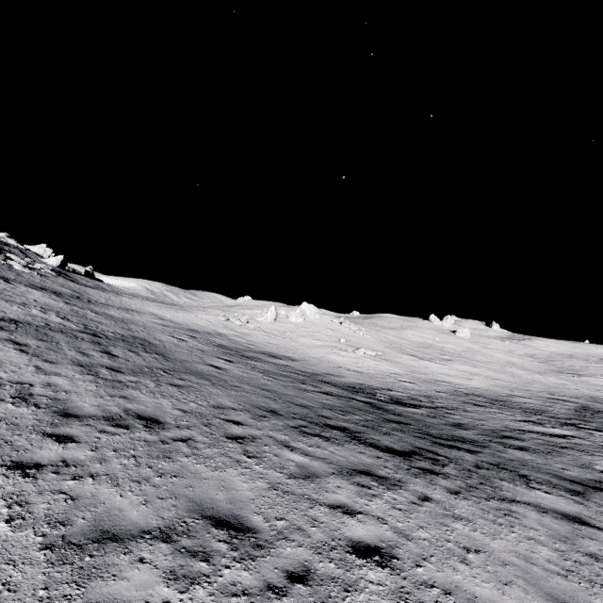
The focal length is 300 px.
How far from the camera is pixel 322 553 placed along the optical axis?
4695mm

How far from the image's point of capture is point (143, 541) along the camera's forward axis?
4.18m

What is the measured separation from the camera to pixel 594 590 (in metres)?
5.25

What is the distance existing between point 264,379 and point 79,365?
27.0 feet

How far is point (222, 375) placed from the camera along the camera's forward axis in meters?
14.3

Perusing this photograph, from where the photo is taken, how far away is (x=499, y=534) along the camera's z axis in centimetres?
628

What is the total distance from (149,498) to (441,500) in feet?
20.9

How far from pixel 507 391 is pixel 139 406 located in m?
34.9

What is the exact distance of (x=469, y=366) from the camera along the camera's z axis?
4416 cm

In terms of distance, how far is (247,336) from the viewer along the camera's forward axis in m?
32.9

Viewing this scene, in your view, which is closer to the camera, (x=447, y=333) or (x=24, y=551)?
(x=24, y=551)

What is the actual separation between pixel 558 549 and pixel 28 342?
55.2ft

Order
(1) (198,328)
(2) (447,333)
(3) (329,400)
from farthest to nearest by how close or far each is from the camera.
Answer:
(2) (447,333) → (1) (198,328) → (3) (329,400)

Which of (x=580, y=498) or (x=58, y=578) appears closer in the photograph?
(x=58, y=578)

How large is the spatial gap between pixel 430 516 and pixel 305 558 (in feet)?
10.8

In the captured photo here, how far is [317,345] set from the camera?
36.2m

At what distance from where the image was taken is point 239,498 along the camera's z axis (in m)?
5.54

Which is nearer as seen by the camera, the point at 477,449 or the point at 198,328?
the point at 477,449

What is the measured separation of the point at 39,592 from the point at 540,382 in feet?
174

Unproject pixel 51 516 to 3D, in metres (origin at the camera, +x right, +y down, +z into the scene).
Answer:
(-3.51, 3.02, 4.23)

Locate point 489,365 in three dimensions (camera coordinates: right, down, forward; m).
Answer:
(29.96, 10.14, 48.06)

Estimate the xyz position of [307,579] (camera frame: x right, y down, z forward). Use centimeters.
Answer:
(8, 385, 416)

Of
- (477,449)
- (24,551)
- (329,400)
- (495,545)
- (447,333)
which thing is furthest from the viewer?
(447,333)
